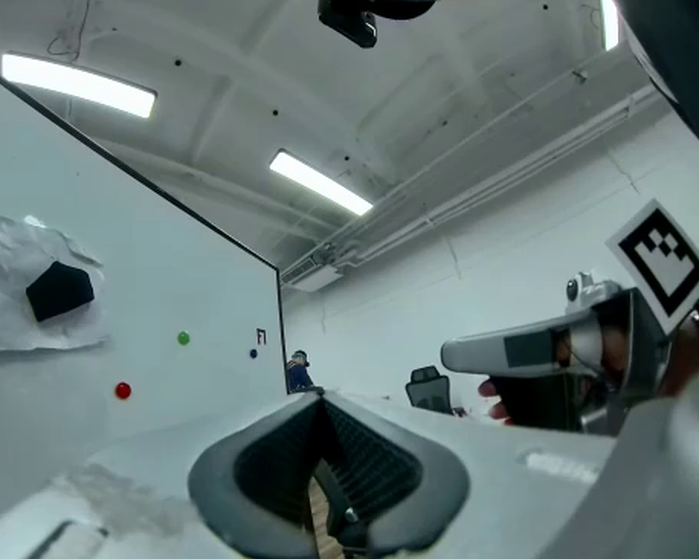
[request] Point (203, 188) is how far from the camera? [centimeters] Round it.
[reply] 243 cm
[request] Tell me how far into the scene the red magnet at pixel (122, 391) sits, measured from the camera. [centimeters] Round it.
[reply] 27 cm
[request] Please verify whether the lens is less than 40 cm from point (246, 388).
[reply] no
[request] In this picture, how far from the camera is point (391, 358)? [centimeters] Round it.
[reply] 345 cm
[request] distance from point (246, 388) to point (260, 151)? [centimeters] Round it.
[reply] 270 cm
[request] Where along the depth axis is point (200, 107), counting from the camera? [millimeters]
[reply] 1697 mm
